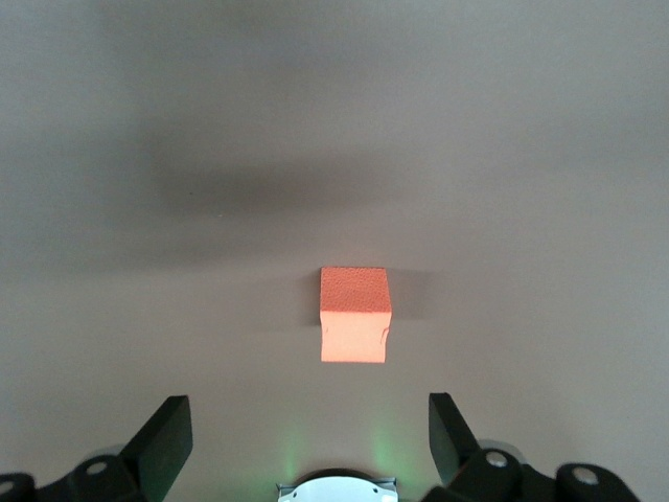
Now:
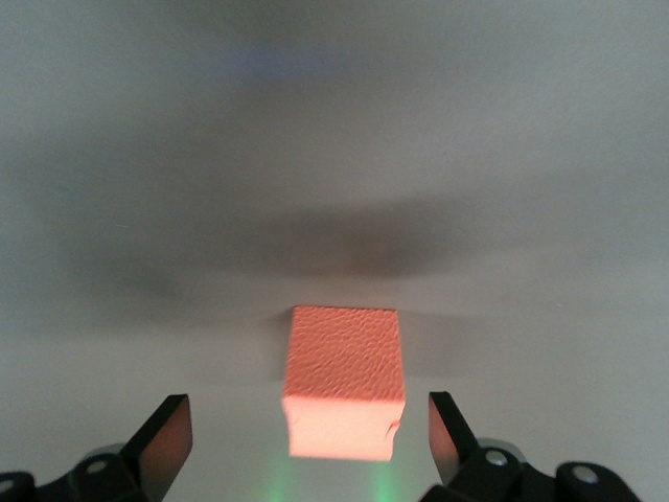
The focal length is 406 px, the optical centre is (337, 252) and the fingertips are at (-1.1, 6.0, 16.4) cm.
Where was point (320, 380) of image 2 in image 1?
[341, 303]
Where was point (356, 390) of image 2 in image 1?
[363, 307]
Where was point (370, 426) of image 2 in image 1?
[371, 332]
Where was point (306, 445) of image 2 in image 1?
[332, 351]
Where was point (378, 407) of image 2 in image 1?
[376, 316]
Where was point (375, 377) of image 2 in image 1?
[373, 301]
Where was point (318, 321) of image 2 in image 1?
[336, 274]
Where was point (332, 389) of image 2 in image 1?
[349, 307]
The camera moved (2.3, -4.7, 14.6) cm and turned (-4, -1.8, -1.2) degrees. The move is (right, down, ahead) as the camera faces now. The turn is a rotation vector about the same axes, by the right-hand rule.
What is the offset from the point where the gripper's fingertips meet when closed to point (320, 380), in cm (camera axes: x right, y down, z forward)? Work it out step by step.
In image 1: (341, 303)
Lens distortion: small
With the camera's turn undone = (341, 303) rotated by (4, 1.8, 1.2) degrees = (353, 275)
Disparity in y = 275 - 380 = -105 px
Pixels from centre = 275 - 252 = 23 px
Depth = (focal length · move down - pixels from centre · move ahead) / disparity = (406 · (-4.7) - 23 · 14.6) / (-105) = (-1908.2 - 335.8) / (-105) = -2244 / (-105) = 21.4 cm
Right of the camera = (x - centre x) · depth / focal length = (320 - 337) · 21.4 / 406 = -0.9 cm
Down from the camera = (y - centre y) · depth / focal length = (380 - 252) · 21.4 / 406 = 6.7 cm
From the fingertips = (right, down, depth) - fingertips = (-0.9, 6.7, 21.4) - (-1.1, 6.0, 16.4) = (0.2, 0.7, 5.0) cm
If I closed now, would that point be between the fingertips? no
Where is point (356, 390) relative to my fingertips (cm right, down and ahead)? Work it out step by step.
In image 1: (363, 307)
Lens distortion: small
With the camera's turn undone = (363, 307) rotated by (4, 1.8, 1.2) degrees = (375, 279)
Disparity in y = 279 - 390 = -111 px
Pixels from centre = 279 - 252 = 27 px
Depth = (focal length · move down - pixels from centre · move ahead) / disparity = (406 · (-4.7) - 27 · 14.6) / (-111) = (-1908.2 - 394.2) / (-111) = -2302.4 / (-111) = 20.7 cm
Right of the camera = (x - centre x) · depth / focal length = (356 - 337) · 20.7 / 406 = 1.0 cm
Down from the camera = (y - centre y) · depth / focal length = (390 - 252) · 20.7 / 406 = 7.0 cm
From the fingertips = (right, down, depth) - fingertips = (1.0, 7.0, 20.7) - (-1.1, 6.0, 16.4) = (2.1, 1.0, 4.3) cm
If I closed now, would that point be between the fingertips? no
